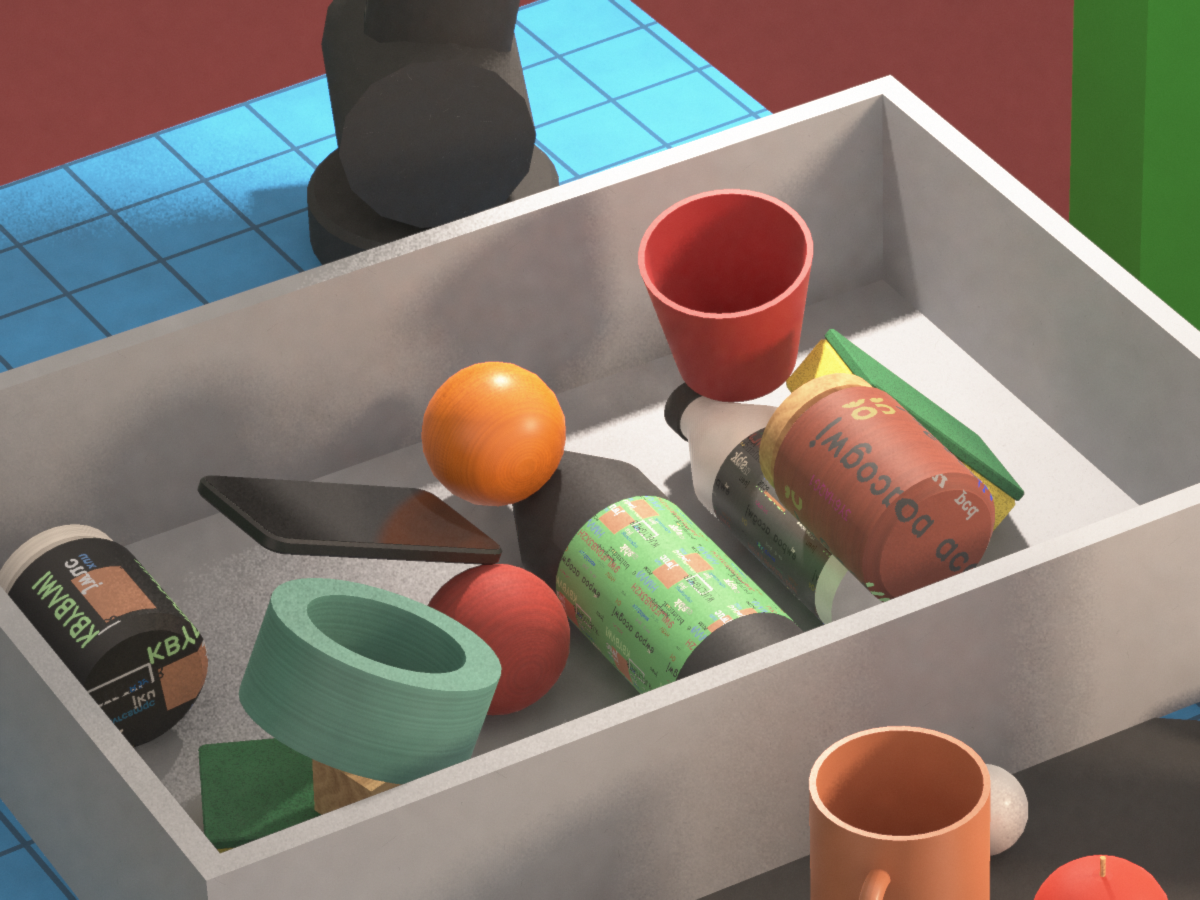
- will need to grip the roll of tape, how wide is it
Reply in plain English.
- From the image, the width of the roll of tape is estimated at 0.4 feet.
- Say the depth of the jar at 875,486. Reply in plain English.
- The picture puts the jar at 875,486 at a depth of 8.4 feet.
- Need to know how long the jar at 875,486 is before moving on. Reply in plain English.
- At full length, the jar at 875,486 measures close to 0.4 feet.
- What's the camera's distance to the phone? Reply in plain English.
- The range from the camera to the phone is 8.5 feet.
